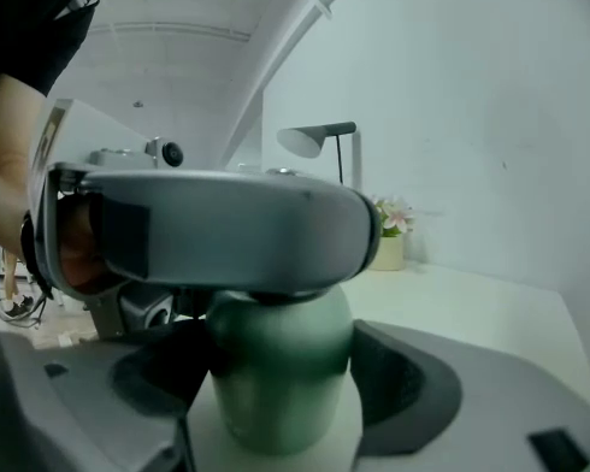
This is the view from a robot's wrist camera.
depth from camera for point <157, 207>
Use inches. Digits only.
1.6
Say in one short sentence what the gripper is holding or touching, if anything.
The gripper is holding a green, rounded container between its jaws.
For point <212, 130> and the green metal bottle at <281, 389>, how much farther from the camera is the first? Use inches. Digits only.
160.1
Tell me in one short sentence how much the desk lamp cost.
I can't tell the lamp's price from the photo.
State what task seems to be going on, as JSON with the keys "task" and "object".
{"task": "gripping an object at a white table", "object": "green rounded container"}
